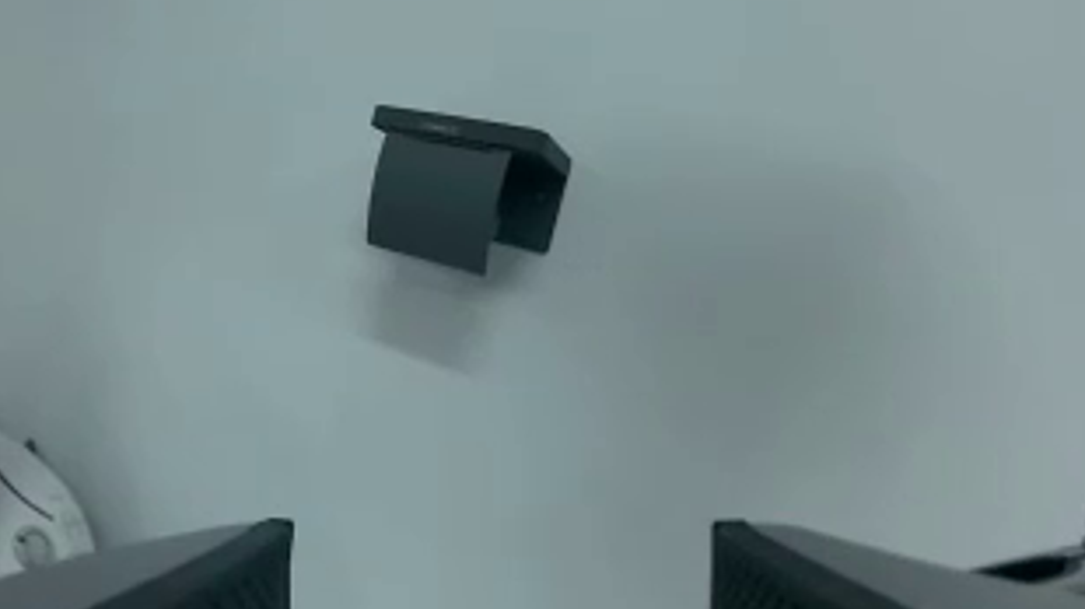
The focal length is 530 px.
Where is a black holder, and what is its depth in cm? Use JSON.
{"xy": [467, 190], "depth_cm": 44.4}
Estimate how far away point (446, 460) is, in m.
0.545
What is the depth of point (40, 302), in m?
0.848
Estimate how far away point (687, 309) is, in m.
0.473
